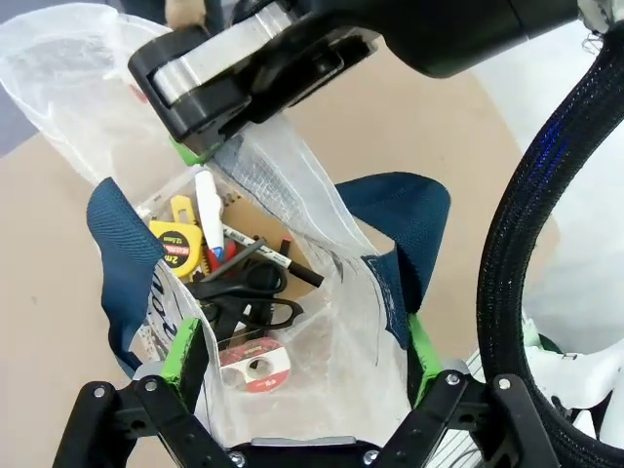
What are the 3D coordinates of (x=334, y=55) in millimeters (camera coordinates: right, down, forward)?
(10, -63, 108)

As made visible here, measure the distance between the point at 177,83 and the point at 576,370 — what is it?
2.772 feet

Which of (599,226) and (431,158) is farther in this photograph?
(599,226)

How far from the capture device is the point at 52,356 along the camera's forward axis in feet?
1.096

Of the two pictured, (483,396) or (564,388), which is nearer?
(483,396)

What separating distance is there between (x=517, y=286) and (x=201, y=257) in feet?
1.148

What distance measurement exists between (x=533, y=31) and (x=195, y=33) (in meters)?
0.089

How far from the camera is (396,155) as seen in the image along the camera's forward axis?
1.745ft

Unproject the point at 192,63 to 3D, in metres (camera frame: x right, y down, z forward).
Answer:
(-0.027, -0.044, 0.076)

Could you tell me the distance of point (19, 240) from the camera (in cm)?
34.7

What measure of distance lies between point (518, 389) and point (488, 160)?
64.7 centimetres

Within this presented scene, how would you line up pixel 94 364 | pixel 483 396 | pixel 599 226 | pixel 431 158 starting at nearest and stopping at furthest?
pixel 483 396 → pixel 94 364 → pixel 431 158 → pixel 599 226

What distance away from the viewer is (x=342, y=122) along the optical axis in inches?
20.05

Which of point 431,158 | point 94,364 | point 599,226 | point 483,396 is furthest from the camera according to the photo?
point 599,226

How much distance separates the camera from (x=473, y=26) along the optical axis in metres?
0.068

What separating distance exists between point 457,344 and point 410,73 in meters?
0.488

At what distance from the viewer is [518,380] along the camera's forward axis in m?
0.091

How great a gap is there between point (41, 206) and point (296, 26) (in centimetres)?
44.2

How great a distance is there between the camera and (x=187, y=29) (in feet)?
0.258

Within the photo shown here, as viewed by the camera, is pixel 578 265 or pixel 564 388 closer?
pixel 564 388

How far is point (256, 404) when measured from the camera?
391 mm

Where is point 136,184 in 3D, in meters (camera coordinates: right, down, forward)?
(-0.210, -0.071, 0.404)

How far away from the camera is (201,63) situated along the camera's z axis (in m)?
0.077
